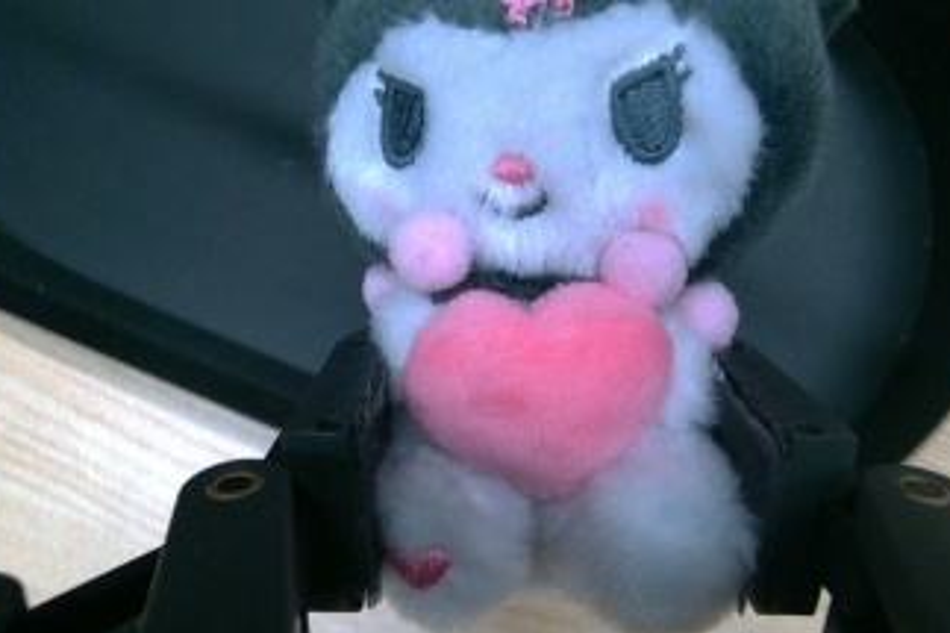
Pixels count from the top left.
Prompt: Express, in the camera's frame, the shift needed to bring the pink heart at (536, 381) to the location of the plush toy at (572, 139): left/right, up/down, forward/back.
Response: right: 0.004 m, up: 0.025 m and back: 0.000 m

Prompt: width of the pink heart more than 0.05 m? Yes or no?
Response: no

